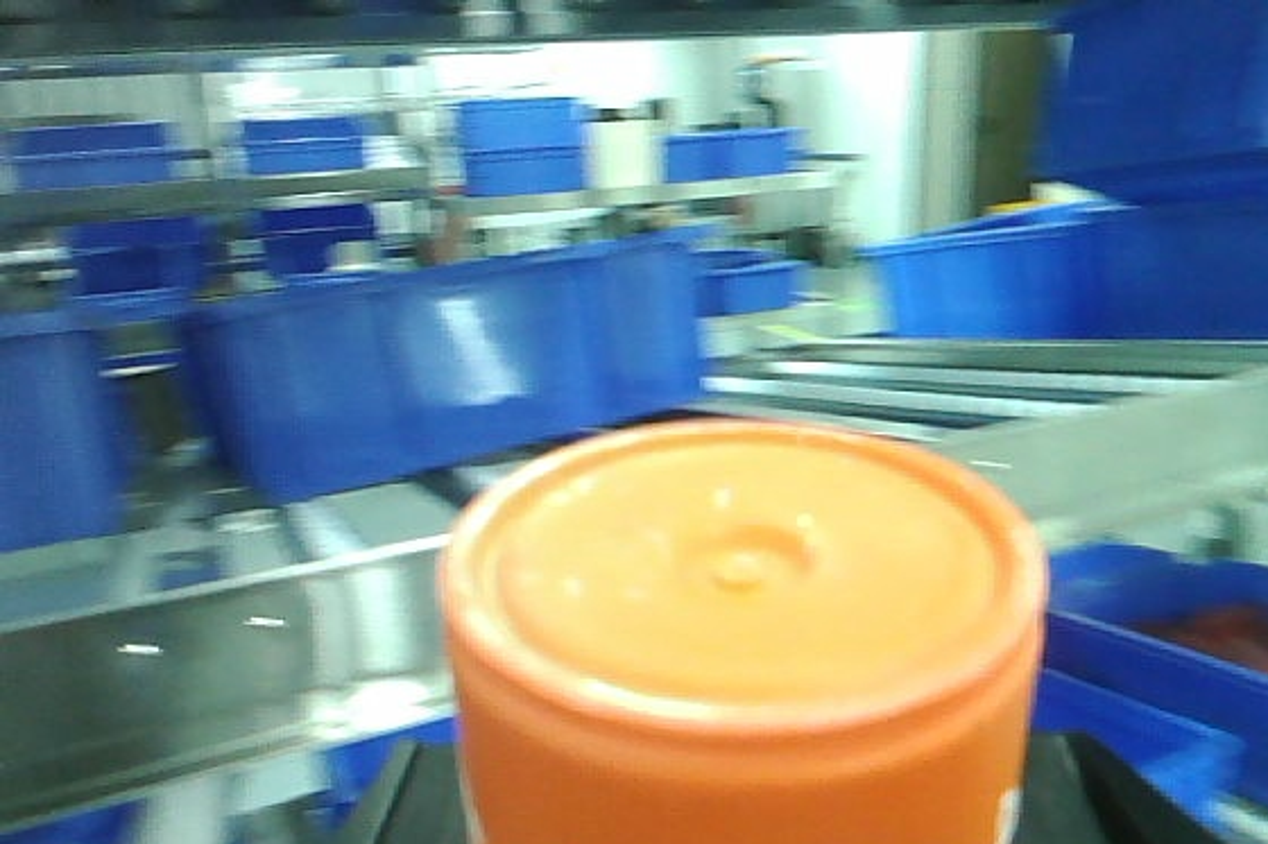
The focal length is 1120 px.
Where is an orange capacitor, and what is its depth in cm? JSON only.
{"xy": [750, 750], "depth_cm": 7.0}
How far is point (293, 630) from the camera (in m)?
0.614
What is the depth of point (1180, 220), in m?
1.281
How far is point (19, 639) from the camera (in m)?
0.542
